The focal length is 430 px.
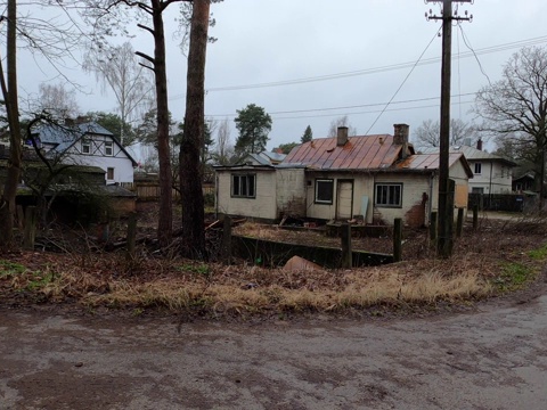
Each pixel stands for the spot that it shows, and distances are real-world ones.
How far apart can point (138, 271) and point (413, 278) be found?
14.4 ft

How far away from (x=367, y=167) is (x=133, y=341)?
62.2 ft

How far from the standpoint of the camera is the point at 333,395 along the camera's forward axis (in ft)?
10.5

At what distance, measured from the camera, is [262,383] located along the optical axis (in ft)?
11.0

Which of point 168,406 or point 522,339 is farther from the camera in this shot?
point 522,339

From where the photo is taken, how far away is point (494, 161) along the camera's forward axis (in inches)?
1980

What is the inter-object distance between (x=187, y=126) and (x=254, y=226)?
424 inches

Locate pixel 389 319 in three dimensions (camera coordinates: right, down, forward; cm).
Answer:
(143, 142, 533)

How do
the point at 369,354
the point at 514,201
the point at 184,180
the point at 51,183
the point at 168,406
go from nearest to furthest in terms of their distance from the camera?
the point at 168,406 → the point at 369,354 → the point at 184,180 → the point at 51,183 → the point at 514,201

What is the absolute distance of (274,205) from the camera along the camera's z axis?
2349 centimetres

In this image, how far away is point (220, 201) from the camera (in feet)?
87.1

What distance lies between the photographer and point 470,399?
10.8ft

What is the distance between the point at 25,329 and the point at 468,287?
607 centimetres

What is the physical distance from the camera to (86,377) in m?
3.26

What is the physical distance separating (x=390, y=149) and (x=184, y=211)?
14379 millimetres

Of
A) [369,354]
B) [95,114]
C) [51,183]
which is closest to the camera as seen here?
[369,354]

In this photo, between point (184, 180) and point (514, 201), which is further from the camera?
point (514, 201)

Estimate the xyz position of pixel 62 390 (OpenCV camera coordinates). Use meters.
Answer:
(-1.49, 1.30, 3.06)

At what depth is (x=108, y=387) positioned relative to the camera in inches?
123

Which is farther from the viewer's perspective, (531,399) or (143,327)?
(143,327)

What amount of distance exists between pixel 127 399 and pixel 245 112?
196 feet

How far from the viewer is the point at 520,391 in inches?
137

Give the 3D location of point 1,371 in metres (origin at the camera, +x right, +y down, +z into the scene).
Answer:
(-2.04, 1.25, 3.27)
